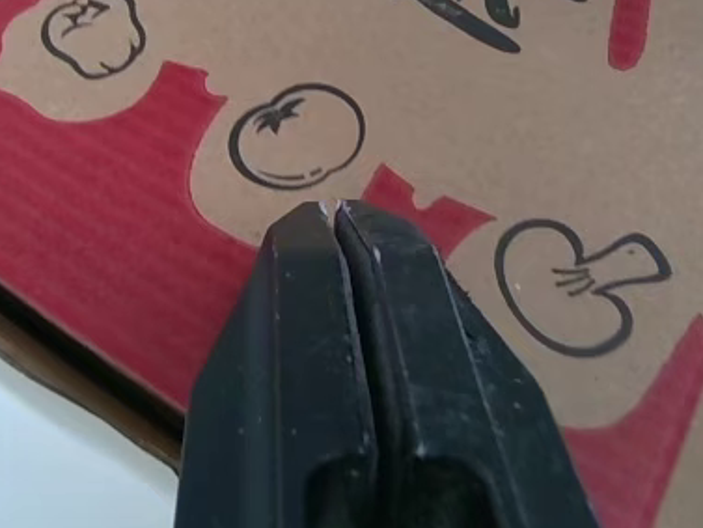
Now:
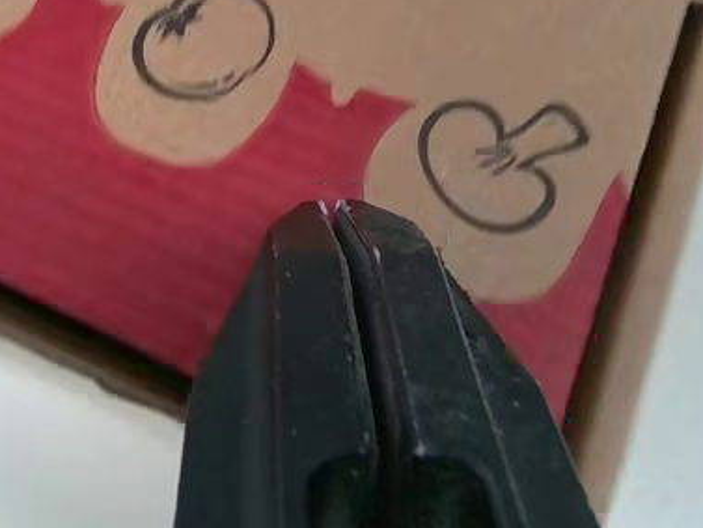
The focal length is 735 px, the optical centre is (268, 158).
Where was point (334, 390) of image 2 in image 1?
on the gripper
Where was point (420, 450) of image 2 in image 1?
on the gripper
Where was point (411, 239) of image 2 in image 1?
on the gripper
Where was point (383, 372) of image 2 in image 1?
on the gripper
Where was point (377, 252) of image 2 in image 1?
on the gripper
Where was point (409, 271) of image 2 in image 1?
on the gripper
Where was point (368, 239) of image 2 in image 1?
on the gripper
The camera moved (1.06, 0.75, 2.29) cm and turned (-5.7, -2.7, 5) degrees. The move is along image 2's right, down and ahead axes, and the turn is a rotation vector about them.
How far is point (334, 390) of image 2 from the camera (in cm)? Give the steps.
Match in image 1: it moves with the camera, so can't triangulate
Depth ≈ 6.1 cm
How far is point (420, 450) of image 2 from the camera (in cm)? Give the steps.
Match in image 1: it moves with the camera, so can't triangulate
Depth ≈ 5.6 cm
